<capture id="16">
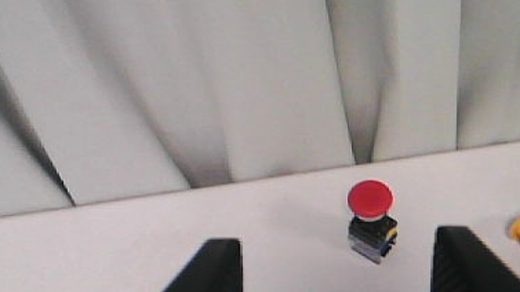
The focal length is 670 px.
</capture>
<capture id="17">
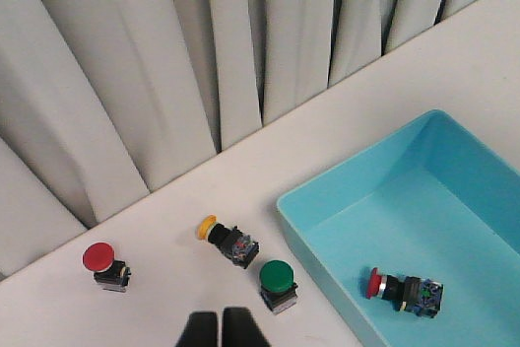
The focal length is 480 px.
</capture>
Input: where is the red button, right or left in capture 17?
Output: Left.
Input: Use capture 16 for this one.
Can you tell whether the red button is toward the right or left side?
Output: Right.
